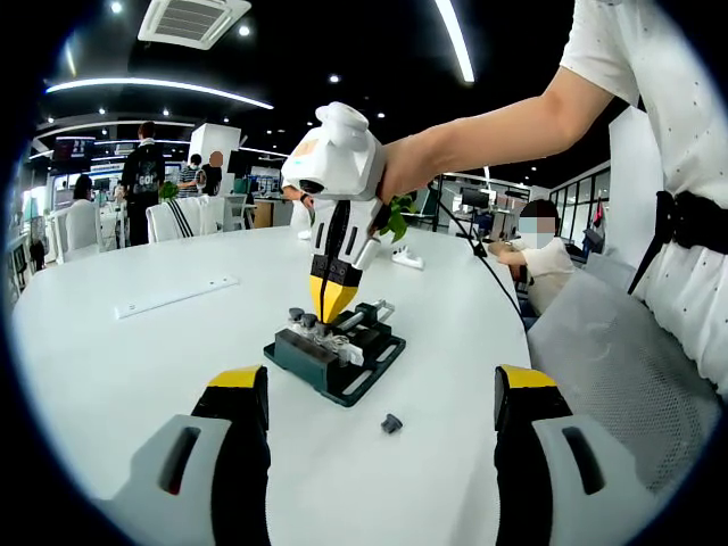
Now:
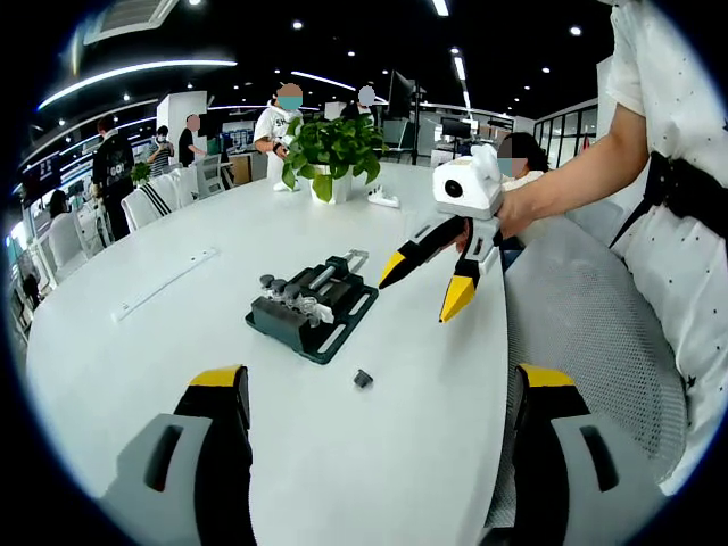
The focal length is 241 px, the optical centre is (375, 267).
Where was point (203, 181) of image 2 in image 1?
[229, 214]
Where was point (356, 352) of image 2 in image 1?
[384, 397]
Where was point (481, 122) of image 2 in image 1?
[499, 192]
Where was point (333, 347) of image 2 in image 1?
[359, 391]
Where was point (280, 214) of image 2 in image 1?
[304, 260]
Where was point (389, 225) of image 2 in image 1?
[413, 285]
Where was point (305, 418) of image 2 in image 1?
[324, 458]
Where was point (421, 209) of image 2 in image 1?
[443, 272]
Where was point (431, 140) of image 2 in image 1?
[450, 210]
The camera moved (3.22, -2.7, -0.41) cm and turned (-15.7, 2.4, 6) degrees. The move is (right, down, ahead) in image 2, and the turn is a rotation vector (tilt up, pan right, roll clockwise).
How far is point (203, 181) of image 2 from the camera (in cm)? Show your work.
In image 1: (229, 214)
Lens distortion: too large to triangulate
Depth by eye ≈ 91.2 cm
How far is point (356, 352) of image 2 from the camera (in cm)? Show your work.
In image 1: (384, 397)
Lens distortion: too large to triangulate
Depth by eye ≈ 26.8 cm
